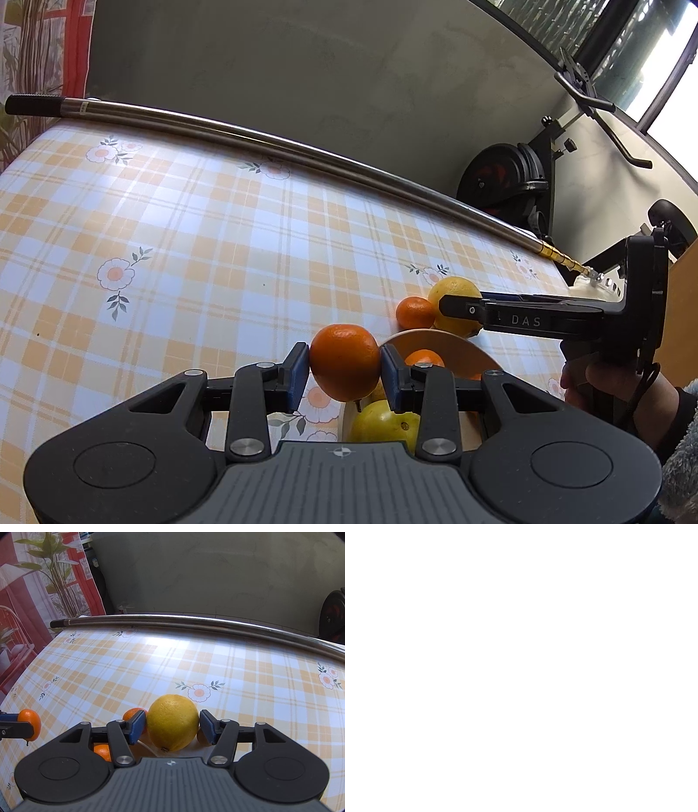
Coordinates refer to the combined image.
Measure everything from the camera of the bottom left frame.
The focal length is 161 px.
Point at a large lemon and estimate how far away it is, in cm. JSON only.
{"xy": [172, 721], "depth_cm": 12.7}
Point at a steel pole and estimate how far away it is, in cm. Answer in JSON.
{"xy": [194, 621], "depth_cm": 30.6}
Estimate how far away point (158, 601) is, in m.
1.366
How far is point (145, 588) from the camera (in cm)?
130.6
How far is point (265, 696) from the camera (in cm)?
19.3
